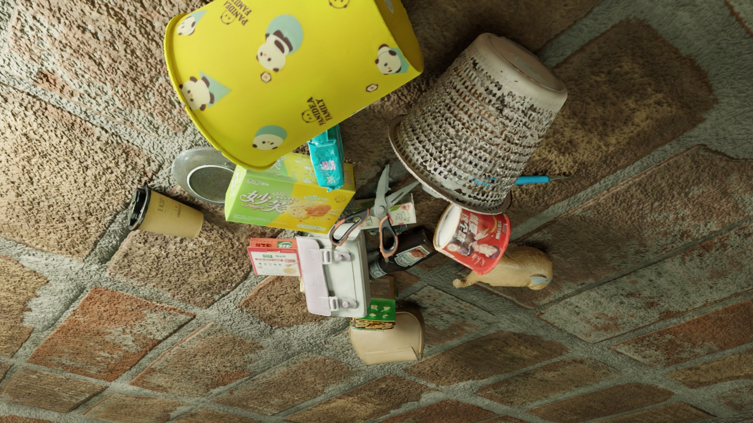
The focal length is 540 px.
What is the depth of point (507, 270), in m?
1.20
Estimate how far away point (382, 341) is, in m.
1.42
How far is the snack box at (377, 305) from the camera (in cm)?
134.1
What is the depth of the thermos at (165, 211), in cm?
108.9
